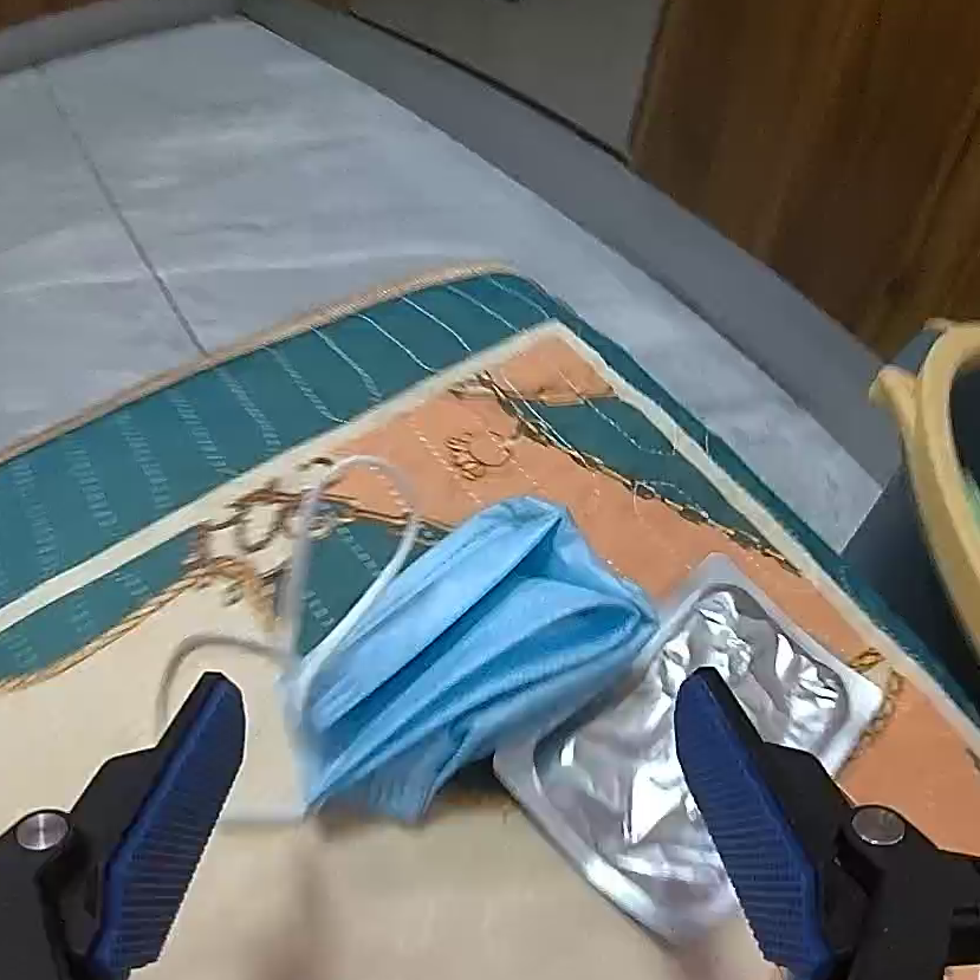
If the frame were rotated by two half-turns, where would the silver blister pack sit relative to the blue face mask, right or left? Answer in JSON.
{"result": "right"}

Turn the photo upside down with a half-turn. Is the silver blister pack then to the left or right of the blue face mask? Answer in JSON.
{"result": "left"}

